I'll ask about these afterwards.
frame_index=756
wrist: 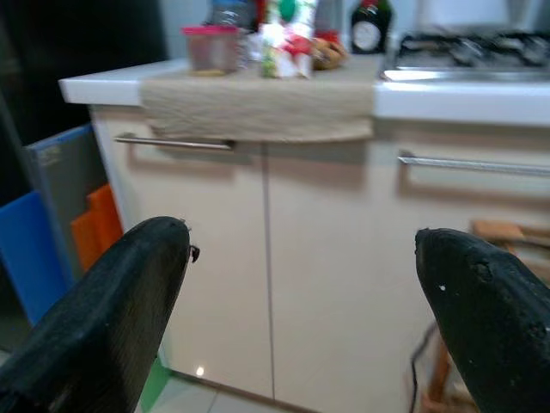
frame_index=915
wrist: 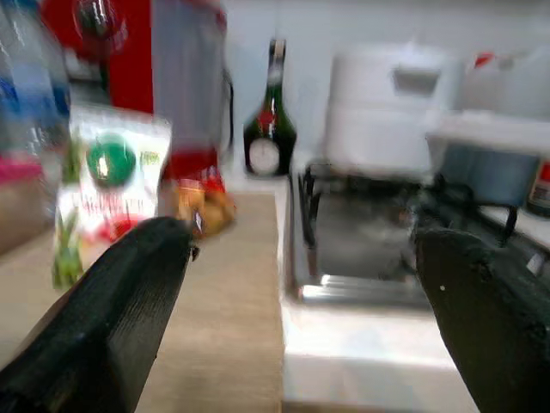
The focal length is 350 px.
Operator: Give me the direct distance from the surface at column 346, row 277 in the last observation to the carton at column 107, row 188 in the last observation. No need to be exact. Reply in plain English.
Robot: Measured point to point, the surface at column 346, row 277 in the last observation and the carton at column 107, row 188 in the last observation are 7 in apart.
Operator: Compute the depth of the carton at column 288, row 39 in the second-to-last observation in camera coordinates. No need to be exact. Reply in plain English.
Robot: Looking through the camera, the carton at column 288, row 39 in the second-to-last observation is about 18 in away.
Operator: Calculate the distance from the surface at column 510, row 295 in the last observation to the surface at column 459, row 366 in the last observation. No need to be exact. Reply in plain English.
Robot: Measured in 3D, the distance from the surface at column 510, row 295 in the last observation to the surface at column 459, row 366 in the last observation is 1 in.
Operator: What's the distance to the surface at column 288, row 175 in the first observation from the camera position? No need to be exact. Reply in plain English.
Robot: The distance between the camera and the surface at column 288, row 175 in the first observation comes out to 20 in.
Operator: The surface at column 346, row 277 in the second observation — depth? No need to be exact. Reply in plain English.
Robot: The depth of the surface at column 346, row 277 in the second observation is 10 in.
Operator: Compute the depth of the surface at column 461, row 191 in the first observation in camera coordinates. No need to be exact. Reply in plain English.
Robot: The z-distance from the camera to the surface at column 461, row 191 in the first observation is 18 in.
